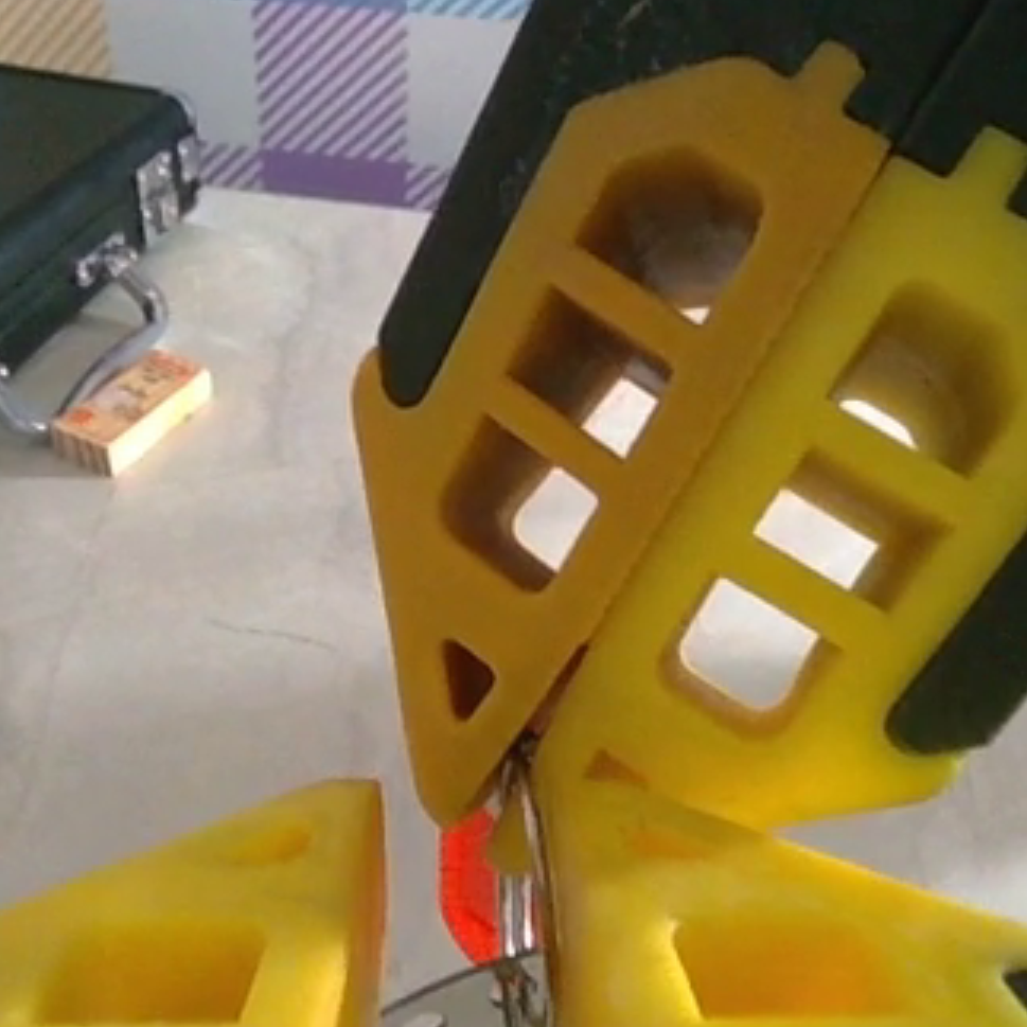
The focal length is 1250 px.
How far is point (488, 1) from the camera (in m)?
0.66
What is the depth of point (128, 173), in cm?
55.0
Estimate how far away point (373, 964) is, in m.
0.08
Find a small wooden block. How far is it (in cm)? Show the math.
Position in the image: (125, 421)
Edge pixels: (70, 459), (199, 367)
Apparent size = √((199 − 70)² + (459 − 367)²) = 158 px
Real size ≈ 6.2 cm
Distance = focal length × real size ÷ apparent size = 1250 × 6.2 ÷ 158 = 49.1 cm
